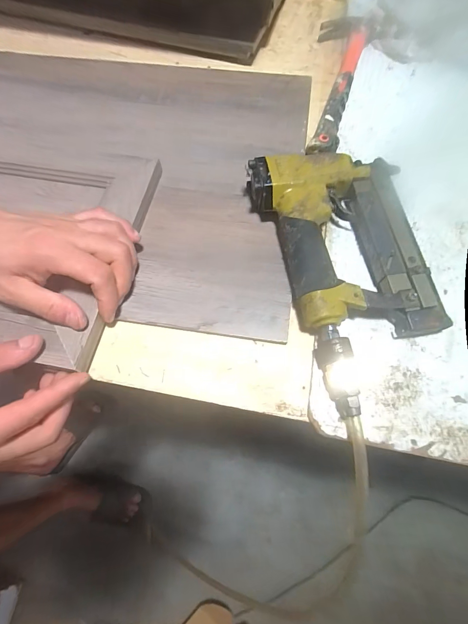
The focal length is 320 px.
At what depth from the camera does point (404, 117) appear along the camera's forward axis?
0.39m

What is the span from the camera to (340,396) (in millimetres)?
244

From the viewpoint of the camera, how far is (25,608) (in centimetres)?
84.4

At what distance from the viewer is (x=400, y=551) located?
91.0 cm

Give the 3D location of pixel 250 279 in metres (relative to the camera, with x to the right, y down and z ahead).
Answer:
(0.016, -0.031, 0.302)

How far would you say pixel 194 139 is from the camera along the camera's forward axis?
0.38 m

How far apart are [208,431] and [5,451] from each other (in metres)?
0.88

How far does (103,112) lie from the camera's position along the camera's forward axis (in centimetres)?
40.4

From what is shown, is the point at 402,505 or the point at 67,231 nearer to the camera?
the point at 67,231

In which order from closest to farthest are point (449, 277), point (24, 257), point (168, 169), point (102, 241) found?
1. point (24, 257)
2. point (102, 241)
3. point (449, 277)
4. point (168, 169)

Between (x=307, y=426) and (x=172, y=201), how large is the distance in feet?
2.95

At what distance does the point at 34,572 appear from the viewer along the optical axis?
86.1 centimetres

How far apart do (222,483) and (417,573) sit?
1.939ft

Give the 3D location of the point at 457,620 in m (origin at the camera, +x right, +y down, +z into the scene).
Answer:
(0.607, 0.839, 0.861)

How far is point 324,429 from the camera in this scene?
0.25 m

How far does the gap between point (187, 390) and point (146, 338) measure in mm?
62

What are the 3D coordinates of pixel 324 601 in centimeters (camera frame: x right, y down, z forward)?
(23.8, 76.4, 83.7)

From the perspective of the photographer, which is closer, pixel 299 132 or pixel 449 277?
pixel 449 277

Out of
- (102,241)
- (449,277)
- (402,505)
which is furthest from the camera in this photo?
(402,505)

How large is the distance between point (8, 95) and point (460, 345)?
60.5 cm

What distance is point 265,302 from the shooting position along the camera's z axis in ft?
0.95

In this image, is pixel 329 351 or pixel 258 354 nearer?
pixel 329 351

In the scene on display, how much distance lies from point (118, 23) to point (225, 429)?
101.6 cm
